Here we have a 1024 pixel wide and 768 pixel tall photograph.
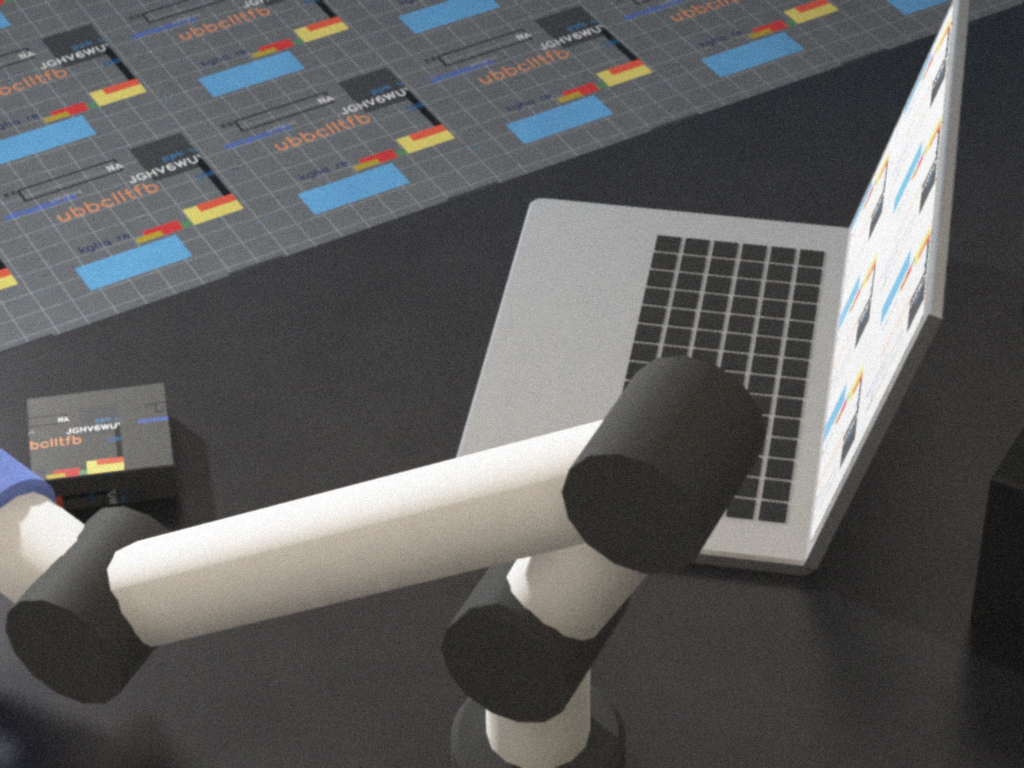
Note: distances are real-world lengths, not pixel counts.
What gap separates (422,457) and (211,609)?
312 millimetres

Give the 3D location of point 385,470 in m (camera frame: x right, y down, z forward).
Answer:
(-0.077, 0.052, 1.607)

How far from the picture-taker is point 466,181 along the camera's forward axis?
300.6 centimetres

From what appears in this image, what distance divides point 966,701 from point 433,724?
293 mm

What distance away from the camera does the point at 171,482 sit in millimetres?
1583

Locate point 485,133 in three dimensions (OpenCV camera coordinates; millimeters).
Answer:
(-31, -291, 3078)

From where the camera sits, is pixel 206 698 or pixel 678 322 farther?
pixel 678 322

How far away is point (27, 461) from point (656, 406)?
542 mm

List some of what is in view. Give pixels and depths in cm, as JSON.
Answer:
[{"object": "laptop", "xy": [747, 315], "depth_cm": 169.9}]

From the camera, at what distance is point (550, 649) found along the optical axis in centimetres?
129.6

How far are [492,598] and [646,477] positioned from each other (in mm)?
154

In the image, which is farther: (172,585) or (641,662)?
(641,662)

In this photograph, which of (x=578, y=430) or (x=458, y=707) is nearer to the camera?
(x=578, y=430)

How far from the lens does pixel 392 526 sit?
127.3cm

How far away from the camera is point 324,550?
50.79 inches

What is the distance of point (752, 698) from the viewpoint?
1462 millimetres

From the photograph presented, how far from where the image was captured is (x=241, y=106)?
3125mm

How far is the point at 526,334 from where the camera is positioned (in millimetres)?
1686
